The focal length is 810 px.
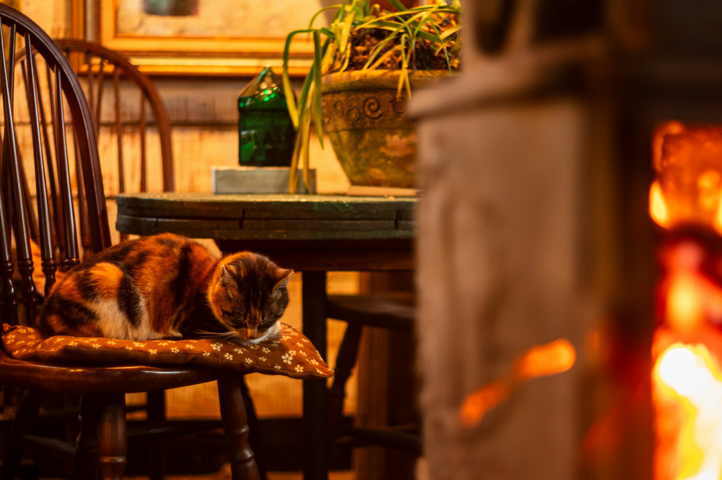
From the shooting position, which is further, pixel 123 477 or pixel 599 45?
pixel 123 477

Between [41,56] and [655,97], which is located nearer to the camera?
[655,97]

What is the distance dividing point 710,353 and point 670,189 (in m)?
0.15

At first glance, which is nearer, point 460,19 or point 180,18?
point 460,19

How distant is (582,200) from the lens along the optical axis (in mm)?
544

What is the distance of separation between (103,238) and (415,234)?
683 millimetres

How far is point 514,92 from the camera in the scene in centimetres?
60

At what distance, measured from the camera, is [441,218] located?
0.70m

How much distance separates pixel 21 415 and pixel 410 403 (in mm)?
960

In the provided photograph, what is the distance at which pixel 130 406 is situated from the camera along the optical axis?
232 cm

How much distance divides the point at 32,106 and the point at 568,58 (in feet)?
4.06

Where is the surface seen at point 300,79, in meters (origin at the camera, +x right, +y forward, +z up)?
(-0.18, 2.43, 0.48)

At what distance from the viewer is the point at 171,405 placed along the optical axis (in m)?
2.42

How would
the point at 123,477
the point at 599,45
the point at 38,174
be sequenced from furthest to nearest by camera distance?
the point at 123,477, the point at 38,174, the point at 599,45

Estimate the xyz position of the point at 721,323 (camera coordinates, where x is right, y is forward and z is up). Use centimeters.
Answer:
(29, 64, -7)

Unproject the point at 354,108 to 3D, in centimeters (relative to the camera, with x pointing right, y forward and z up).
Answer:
(-1, 155, 25)

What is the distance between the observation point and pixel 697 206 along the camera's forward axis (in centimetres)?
65

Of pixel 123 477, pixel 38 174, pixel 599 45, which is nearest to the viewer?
pixel 599 45

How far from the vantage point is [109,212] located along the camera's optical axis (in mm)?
2413

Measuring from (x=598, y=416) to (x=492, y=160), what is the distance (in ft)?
0.70

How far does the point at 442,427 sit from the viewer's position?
72 centimetres

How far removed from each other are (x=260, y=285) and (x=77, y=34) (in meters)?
1.31

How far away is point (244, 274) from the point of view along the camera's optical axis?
4.64 ft
